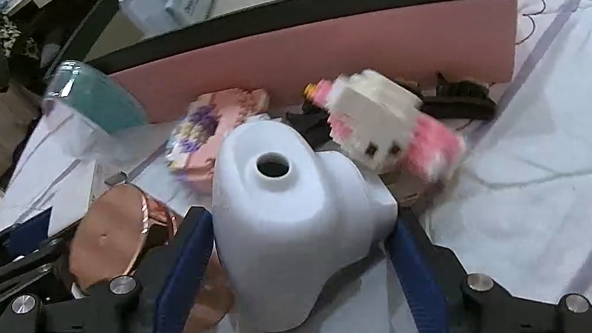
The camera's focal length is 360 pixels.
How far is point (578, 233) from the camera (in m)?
0.091
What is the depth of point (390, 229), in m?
0.106
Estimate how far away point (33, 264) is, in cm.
10.9
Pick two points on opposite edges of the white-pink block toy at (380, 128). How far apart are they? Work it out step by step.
Actual size ≈ 2.7 cm
Edge pixels: (354, 159), (413, 92)
Apparent size = √((413 - 354)² + (159 - 92)²) = 89 px
